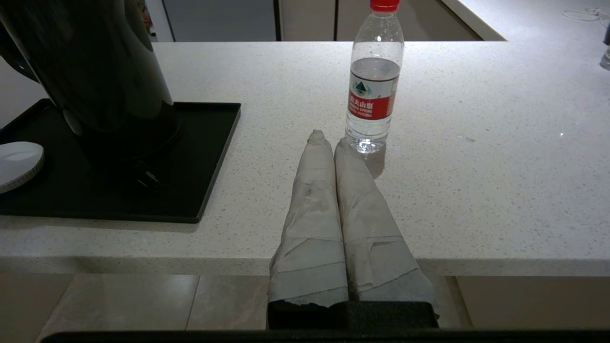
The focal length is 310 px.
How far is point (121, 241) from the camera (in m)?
0.349
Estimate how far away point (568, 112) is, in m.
0.519
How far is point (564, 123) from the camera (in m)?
0.497
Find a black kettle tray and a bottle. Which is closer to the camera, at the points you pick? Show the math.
Black kettle tray: at (70, 191), depth ≈ 39.5 cm
Bottle: at (378, 48), depth ≈ 35.2 cm
Depths: 35.2 < 39.5
Closer to the camera: bottle
